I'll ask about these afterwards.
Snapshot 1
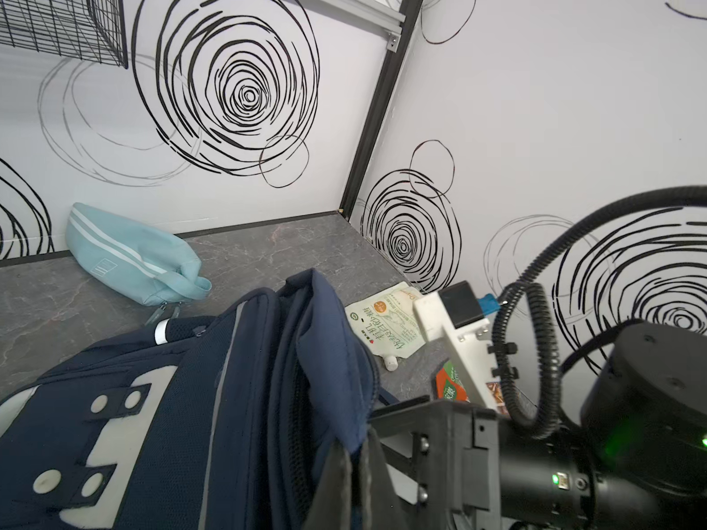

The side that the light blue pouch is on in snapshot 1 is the left.
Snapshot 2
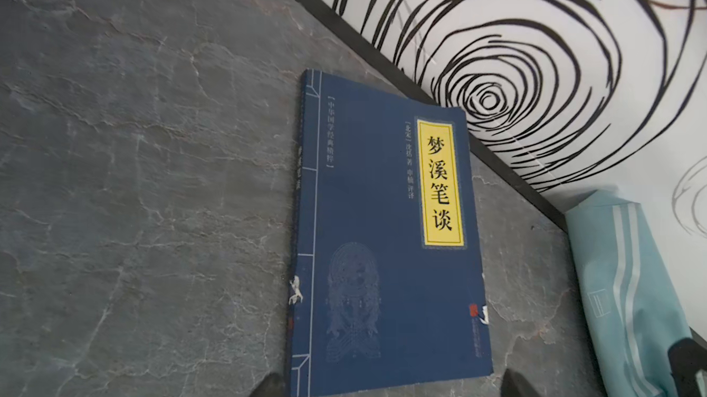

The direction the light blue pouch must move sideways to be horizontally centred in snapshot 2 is left.
